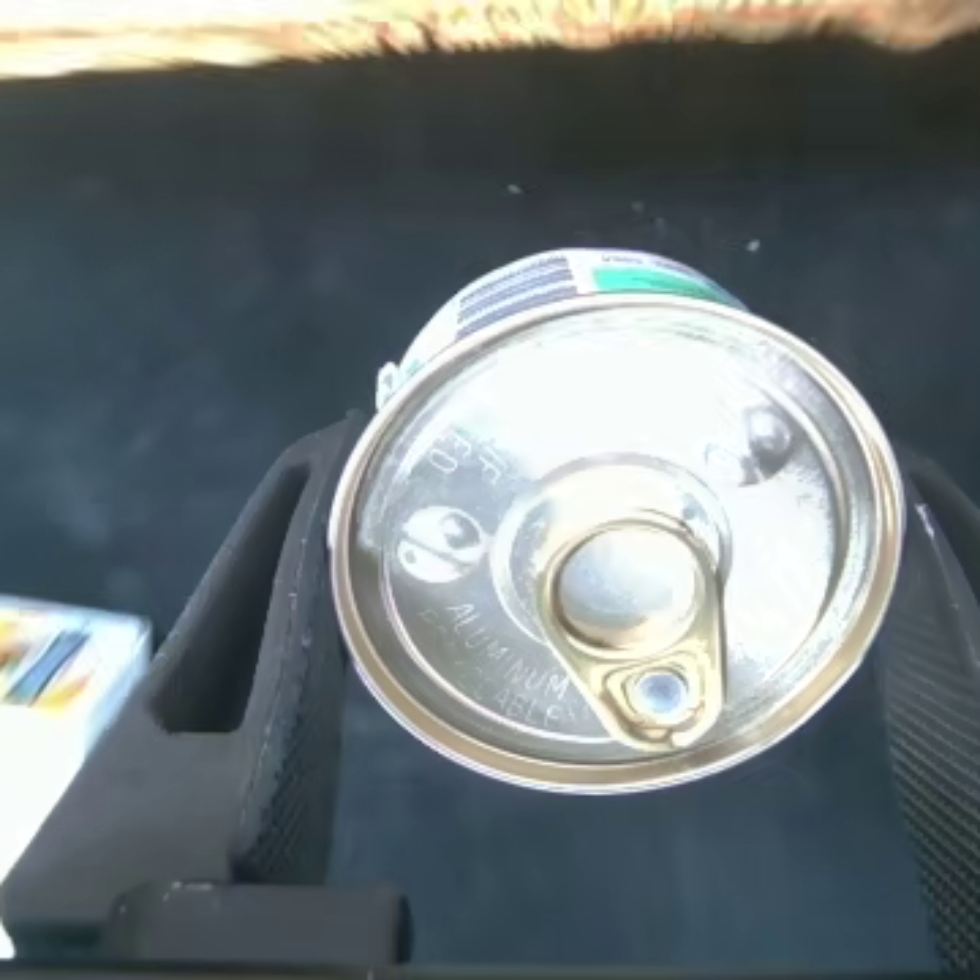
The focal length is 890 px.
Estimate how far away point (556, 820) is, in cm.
22.0
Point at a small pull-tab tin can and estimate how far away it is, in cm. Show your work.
Pixel: (616, 526)
Opposite edges: (362, 438), (876, 626)
Apparent size = √((876 - 362)² + (626 - 438)²) = 547 px
Actual size ≈ 6.9 cm
Distance from the camera = focal length · actual size / apparent size = 890 · 6.9 / 547 = 11.2 cm
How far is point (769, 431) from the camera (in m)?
0.10
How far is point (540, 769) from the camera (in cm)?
12.0
